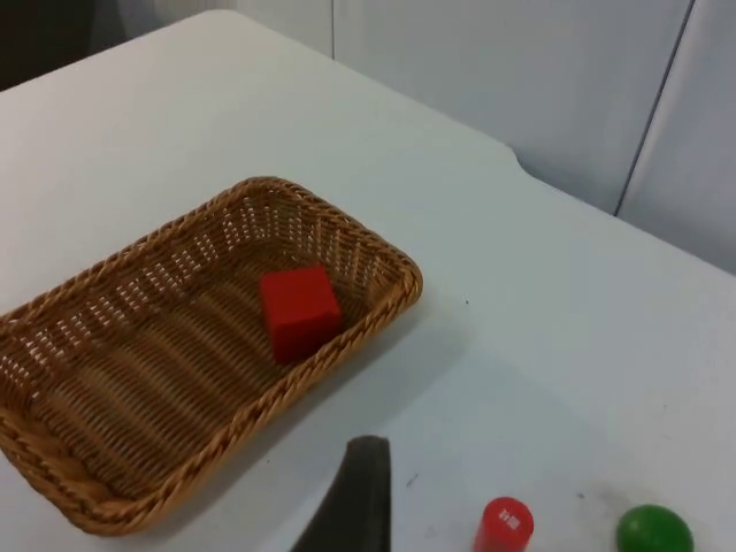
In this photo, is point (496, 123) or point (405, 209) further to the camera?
point (496, 123)

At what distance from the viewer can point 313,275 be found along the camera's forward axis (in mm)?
527

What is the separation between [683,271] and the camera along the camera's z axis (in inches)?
25.30

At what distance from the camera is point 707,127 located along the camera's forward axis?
0.611 metres

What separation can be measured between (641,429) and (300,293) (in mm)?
270

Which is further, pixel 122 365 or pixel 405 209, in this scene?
pixel 405 209

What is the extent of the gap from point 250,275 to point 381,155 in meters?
0.234

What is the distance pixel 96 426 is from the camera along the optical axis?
491 millimetres

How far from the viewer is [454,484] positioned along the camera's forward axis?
1.581ft

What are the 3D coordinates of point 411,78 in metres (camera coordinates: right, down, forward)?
(0.051, -0.254, 0.819)

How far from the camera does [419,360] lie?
558mm

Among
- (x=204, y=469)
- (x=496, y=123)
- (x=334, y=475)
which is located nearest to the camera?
(x=204, y=469)

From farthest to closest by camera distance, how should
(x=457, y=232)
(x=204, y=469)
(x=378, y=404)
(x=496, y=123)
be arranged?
(x=496, y=123) → (x=457, y=232) → (x=378, y=404) → (x=204, y=469)

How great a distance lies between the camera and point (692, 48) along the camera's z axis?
58.1cm

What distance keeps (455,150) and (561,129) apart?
0.114m

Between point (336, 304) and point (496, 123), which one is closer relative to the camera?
point (336, 304)

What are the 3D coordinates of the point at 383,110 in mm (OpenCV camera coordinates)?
(19, -217, 818)

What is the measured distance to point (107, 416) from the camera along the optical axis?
1.630ft

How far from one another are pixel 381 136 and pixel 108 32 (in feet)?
2.318

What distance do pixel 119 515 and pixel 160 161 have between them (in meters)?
0.430

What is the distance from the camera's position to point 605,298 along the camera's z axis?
24.22 inches

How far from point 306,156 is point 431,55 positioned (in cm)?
18.2

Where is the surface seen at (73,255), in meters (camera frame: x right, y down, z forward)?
(-0.259, -0.036, 0.622)
